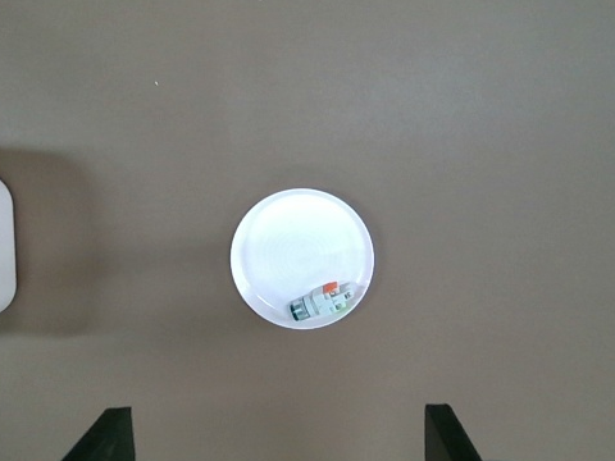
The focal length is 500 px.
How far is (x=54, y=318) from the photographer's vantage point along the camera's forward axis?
68.3cm

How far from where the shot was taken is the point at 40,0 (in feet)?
2.050

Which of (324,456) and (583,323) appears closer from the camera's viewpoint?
(583,323)

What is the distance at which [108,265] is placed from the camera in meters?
0.670

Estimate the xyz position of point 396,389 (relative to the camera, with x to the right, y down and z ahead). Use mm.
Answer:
(122, 219, 677)

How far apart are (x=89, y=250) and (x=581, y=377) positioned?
68.8 cm

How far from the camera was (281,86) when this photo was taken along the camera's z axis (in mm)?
628

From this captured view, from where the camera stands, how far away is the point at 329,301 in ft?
2.057

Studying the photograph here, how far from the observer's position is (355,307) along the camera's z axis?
664 millimetres

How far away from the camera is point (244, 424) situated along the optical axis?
693 millimetres

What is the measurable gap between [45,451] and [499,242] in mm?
702

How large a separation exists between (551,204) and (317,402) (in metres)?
0.409

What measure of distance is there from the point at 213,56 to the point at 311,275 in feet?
1.007

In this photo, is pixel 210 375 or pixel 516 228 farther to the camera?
pixel 210 375

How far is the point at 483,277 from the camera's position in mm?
650

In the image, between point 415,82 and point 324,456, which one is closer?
point 415,82

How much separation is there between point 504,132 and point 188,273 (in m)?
0.448

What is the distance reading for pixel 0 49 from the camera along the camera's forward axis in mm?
635

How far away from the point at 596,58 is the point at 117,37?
599mm

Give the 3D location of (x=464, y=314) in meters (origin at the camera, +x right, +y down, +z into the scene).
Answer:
(0.209, 0.112, 0.658)

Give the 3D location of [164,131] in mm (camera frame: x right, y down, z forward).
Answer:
(-184, -128, 642)
